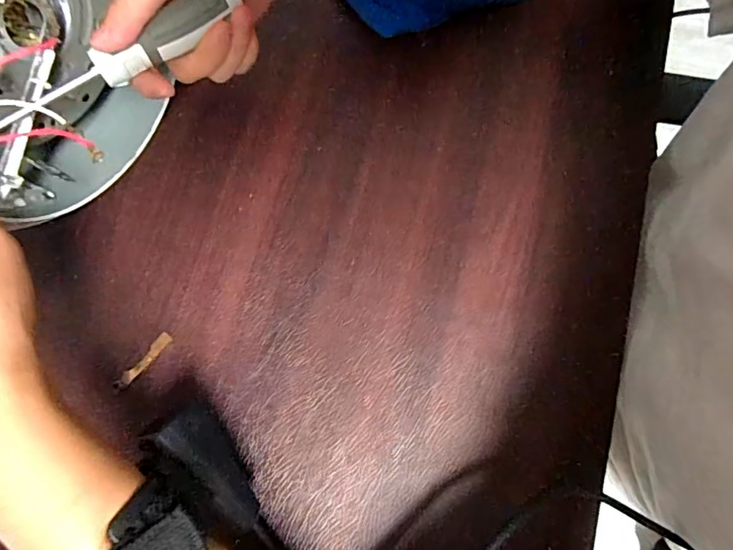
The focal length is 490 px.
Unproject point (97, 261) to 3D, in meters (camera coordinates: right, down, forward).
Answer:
(-0.182, -0.009, 0.323)

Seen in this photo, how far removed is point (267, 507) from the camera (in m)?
0.282

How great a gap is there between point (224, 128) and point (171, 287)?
0.120 m

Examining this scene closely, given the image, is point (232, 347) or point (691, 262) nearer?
point (691, 262)

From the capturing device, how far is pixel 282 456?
0.951 feet

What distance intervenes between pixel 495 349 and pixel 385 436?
85 millimetres

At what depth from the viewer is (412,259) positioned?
318 millimetres

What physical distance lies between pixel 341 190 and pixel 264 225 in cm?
5.7

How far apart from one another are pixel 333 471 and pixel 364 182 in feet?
0.600

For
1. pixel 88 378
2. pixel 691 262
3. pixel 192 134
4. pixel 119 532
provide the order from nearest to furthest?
1. pixel 119 532
2. pixel 691 262
3. pixel 88 378
4. pixel 192 134

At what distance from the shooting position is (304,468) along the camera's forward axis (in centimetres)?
28.8

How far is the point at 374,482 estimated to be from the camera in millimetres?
285

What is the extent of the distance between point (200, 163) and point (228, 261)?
0.251 feet

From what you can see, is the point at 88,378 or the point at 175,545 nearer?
the point at 175,545

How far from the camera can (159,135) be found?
0.344 meters

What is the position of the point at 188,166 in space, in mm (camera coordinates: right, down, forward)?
(-126, -77, 340)

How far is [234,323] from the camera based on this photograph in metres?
0.310

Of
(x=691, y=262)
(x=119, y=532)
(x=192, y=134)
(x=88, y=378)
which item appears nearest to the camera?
(x=119, y=532)

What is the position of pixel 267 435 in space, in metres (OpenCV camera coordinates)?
(-0.059, 0.097, 0.293)

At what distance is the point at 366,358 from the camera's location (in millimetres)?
304

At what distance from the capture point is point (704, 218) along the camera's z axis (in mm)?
269

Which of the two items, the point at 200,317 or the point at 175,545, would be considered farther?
the point at 200,317

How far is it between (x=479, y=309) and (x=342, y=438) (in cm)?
11.5
